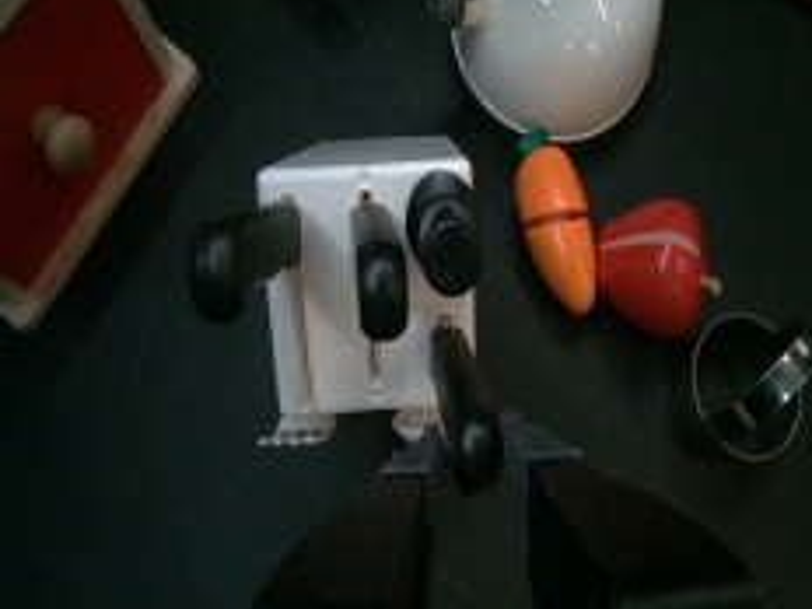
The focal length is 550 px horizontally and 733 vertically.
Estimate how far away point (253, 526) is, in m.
0.284
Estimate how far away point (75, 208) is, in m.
0.292
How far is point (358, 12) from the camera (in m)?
0.337
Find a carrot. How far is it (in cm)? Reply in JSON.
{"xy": [551, 218], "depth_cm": 28.7}
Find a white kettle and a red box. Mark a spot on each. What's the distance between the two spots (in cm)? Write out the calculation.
White kettle: at (561, 15), depth ≈ 27.5 cm
Red box: at (92, 103), depth ≈ 27.3 cm
Offset across the image ≈ 23.8 cm
Depth offset = 27.5 - 27.3 = 0.2 cm
Distance = sqrt(offset across the image^2 + depth offset^2) = sqrt(23.8^2 + 0.2^2) = 23.8 cm
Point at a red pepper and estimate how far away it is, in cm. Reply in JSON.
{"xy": [649, 260], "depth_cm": 27.3}
